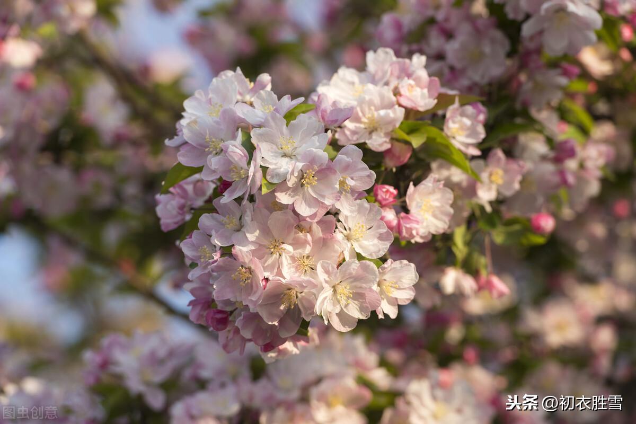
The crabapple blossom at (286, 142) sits 43 cm from the camera.
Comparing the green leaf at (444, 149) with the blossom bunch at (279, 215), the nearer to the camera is the blossom bunch.
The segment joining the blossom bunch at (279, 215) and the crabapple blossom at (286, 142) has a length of 4 cm.
